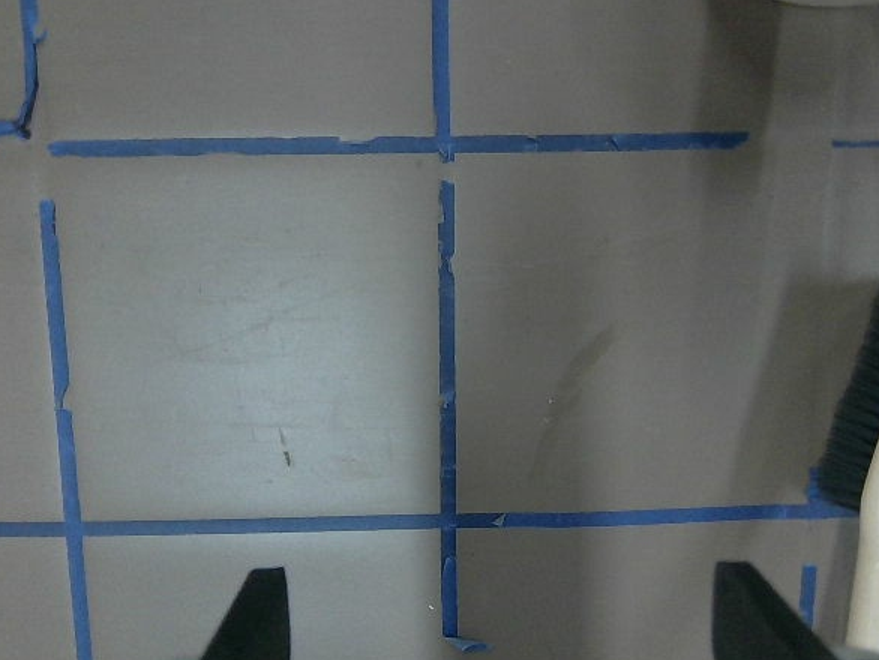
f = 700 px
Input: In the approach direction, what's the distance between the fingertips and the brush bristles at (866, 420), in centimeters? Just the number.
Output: 28.8
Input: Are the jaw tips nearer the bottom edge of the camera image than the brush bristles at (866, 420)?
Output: yes
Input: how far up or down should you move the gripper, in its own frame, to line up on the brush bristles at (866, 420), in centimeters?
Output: down: 3.1
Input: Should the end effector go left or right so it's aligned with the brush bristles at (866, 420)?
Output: right
